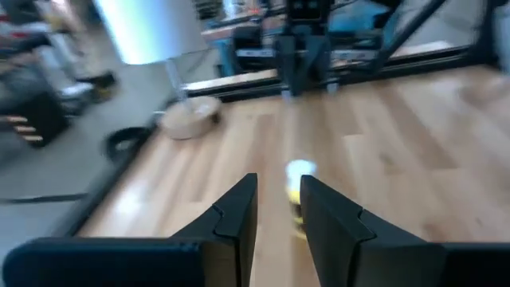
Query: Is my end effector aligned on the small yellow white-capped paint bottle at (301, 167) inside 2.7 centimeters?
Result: no
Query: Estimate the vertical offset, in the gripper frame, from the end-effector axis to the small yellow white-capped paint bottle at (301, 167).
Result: down: 5.2 centimeters
